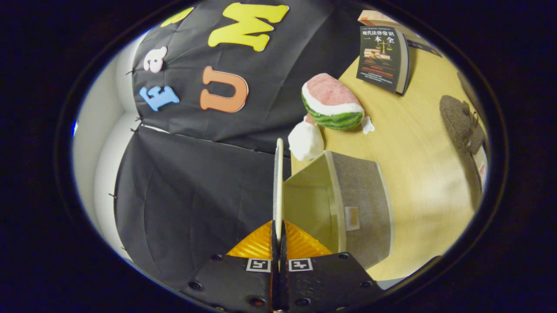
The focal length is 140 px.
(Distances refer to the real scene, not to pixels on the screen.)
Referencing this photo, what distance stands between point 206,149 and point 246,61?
2.396 ft

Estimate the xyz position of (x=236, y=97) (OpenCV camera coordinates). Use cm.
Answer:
(-26.1, -40.6, 70.3)

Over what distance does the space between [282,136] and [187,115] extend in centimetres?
73.1

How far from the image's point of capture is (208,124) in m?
0.871

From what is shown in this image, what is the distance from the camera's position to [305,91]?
43.1 centimetres

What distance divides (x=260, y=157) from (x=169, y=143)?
2.551ft

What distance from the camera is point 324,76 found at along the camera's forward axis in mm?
410

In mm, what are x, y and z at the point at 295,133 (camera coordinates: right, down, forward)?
(48, -108, 520)

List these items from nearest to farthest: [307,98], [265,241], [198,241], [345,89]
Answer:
[265,241], [345,89], [307,98], [198,241]

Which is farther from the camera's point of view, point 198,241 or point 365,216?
point 198,241

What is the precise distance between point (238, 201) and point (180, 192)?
16.99 inches

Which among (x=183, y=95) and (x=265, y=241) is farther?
(x=183, y=95)

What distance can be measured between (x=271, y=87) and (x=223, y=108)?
0.340 meters

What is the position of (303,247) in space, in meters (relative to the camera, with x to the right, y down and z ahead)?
(0.017, 0.079, 0.088)

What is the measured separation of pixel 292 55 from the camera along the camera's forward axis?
472 millimetres

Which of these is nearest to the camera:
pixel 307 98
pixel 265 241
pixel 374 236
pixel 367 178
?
pixel 265 241

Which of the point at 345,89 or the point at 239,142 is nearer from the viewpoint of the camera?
the point at 345,89

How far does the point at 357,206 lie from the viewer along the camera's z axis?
182 millimetres

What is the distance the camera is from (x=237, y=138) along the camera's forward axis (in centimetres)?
97.4

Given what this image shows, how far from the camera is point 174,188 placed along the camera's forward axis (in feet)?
2.466

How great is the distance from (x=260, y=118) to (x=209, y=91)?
1.257ft

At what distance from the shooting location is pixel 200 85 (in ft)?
2.010

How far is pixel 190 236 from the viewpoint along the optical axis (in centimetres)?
64.0
